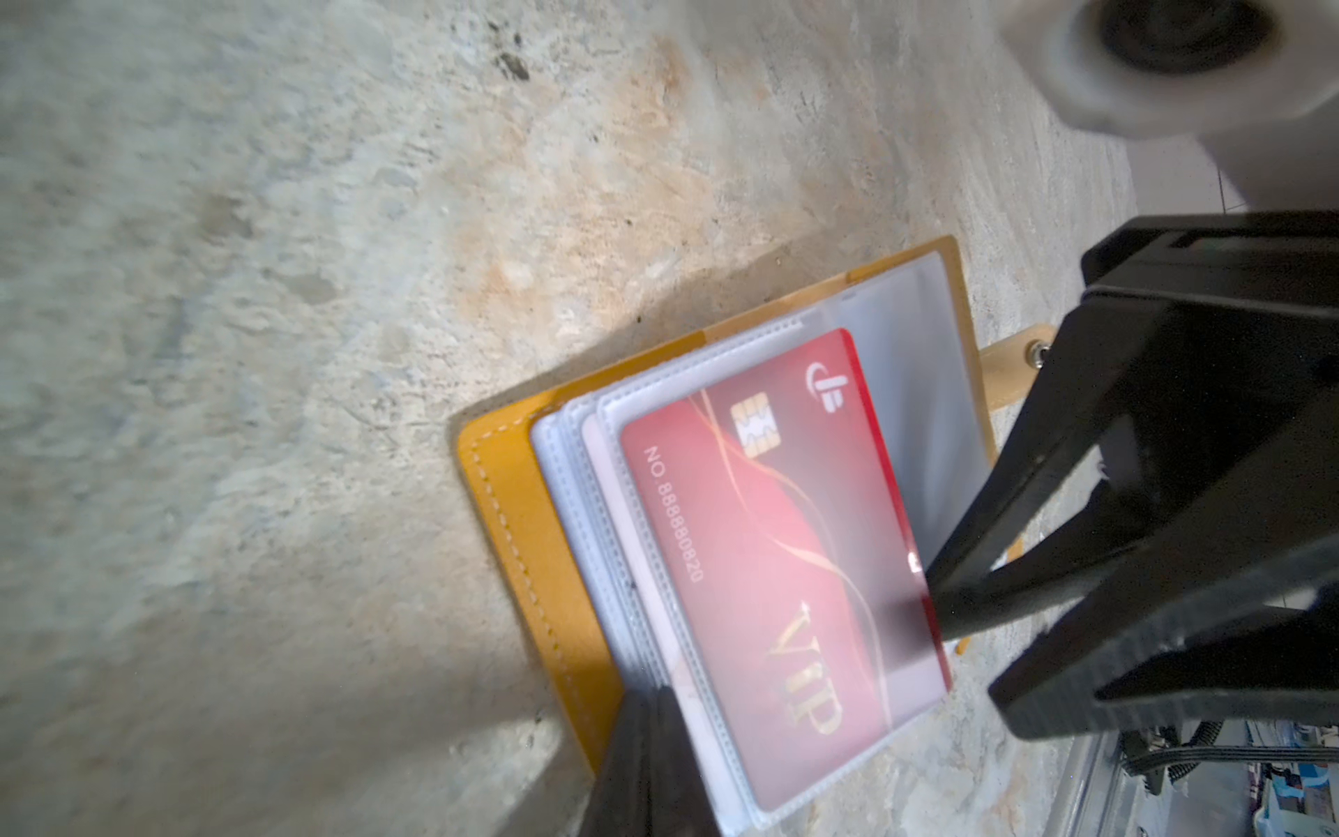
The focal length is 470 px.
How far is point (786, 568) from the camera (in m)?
0.10
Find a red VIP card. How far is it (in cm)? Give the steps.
Location: (760, 460)
Edge pixels: (730, 377), (868, 748)
Size in the image = √((868 - 730)² + (748 - 377)²) = 396 px
True size ≈ 8.3 cm
Distance from the camera = focal length × true size / size in the image = 470 × 8.3 / 396 = 9.9 cm
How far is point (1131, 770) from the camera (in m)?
0.28
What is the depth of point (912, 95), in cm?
19.4
